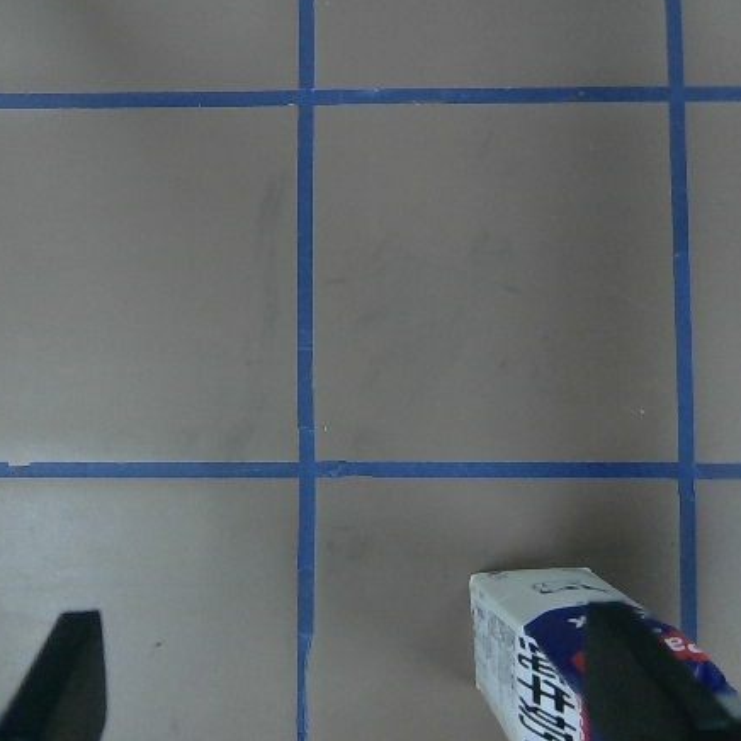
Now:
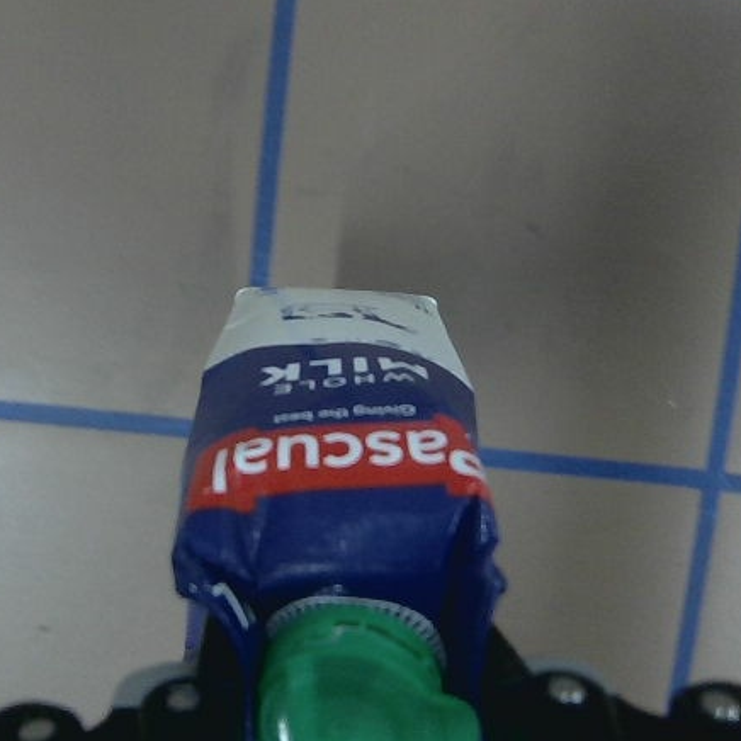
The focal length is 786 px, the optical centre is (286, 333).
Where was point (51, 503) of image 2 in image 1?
[160, 541]
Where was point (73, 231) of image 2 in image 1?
[163, 328]
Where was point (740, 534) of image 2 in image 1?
[719, 517]
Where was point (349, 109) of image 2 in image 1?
[358, 217]
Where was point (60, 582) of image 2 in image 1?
[171, 606]
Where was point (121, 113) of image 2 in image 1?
[191, 238]
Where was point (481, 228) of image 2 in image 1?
[470, 293]
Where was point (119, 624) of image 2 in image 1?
[221, 638]
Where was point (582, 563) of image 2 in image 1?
[591, 553]
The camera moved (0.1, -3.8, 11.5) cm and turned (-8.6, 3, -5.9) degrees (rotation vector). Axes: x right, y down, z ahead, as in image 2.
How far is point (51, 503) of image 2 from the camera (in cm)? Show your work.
Match in image 1: (160, 541)
Lens distortion: small
Without the rotation = (160, 541) rotated by (8.6, -3, 5.9) degrees = (107, 405)
Shift in y = 405 - 503 = -98 px
Pixels from centre = 405 - 333 = 72 px
Depth = (focal length × move down - pixels from centre × move ahead) / shift = (786 × (-3.8) - 72 × 11.5) / (-98) = (-2986.8 - 828) / (-98) = -3814.8 / (-98) = 38.9 cm
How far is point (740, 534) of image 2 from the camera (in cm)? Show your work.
Match in image 1: (719, 517)
Lens distortion: small
Without the rotation = (719, 517) rotated by (8.6, -3, 5.9) degrees = (642, 432)
Shift in y = 432 - 534 = -102 px
Pixels from centre = 432 - 333 = 99 px
Depth = (focal length × move down - pixels from centre × move ahead) / shift = (786 × (-3.8) - 99 × 11.5) / (-102) = (-2986.8 - 1138.5) / (-102) = -4125.3 / (-102) = 40.4 cm
